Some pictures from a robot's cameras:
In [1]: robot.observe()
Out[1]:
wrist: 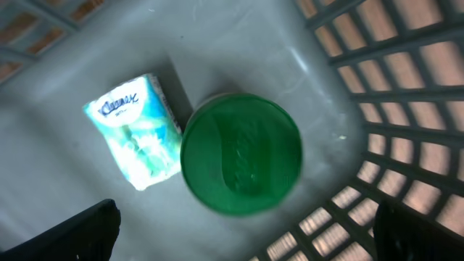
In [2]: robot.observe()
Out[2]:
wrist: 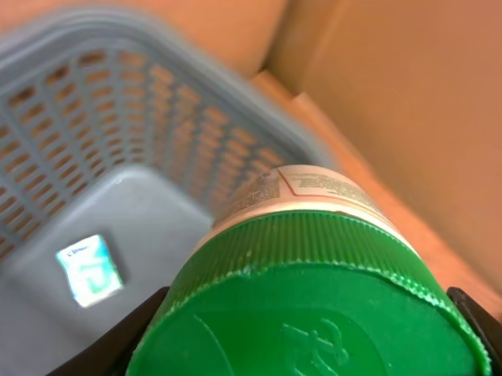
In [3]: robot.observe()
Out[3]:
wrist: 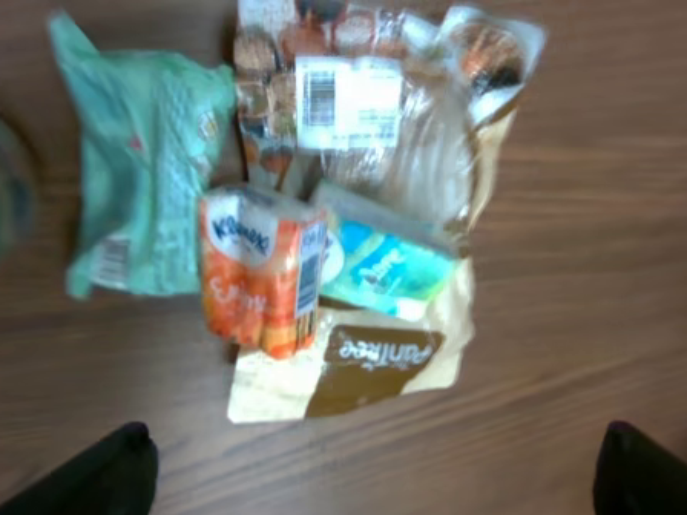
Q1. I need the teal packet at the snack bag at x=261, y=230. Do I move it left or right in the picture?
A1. right

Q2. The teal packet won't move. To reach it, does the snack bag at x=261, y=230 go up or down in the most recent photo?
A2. up

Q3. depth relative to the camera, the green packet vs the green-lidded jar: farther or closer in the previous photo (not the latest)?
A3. farther

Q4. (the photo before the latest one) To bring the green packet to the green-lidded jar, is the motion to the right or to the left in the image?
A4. right

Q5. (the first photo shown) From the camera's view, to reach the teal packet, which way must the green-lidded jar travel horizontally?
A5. left

